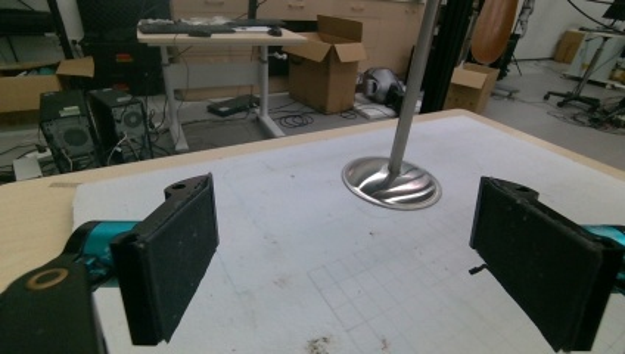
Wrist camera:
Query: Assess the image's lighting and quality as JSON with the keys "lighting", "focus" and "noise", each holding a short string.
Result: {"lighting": "fairly even indoor light, somewhat dim in the background", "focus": "mostly clear, with soft fine detail", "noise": "some visible grain"}
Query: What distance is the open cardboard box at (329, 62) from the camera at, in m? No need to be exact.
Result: 2.3
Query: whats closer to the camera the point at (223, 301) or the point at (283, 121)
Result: point at (223, 301)
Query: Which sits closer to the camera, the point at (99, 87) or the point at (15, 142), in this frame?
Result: point at (15, 142)
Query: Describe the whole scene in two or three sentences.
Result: Two black gripper fingers with teal parts behind them frame a table covered in a white, slightly marked sheet with faint grid lines. A metal pole rises from a round, shiny base toward the far side of the table. Behind it is a cluttered room with a desk, cardboard boxes, black electronic equipment and loose cables on a grey floor.
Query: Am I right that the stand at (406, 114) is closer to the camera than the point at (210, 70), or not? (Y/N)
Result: Y.
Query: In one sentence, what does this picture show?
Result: A robot gripper's two black fingers are open over a white-covered table with a metal pole on a round, shiny base, in a cluttered workspace.
